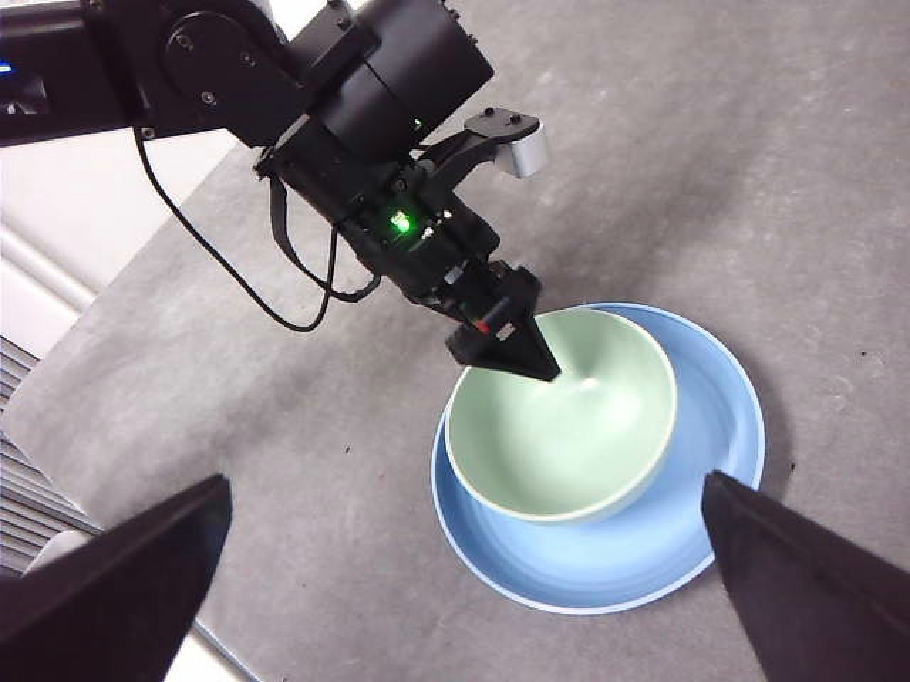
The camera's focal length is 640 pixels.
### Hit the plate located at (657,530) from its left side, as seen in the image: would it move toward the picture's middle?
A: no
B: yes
A

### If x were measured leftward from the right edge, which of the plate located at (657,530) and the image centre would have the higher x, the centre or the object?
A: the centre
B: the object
A

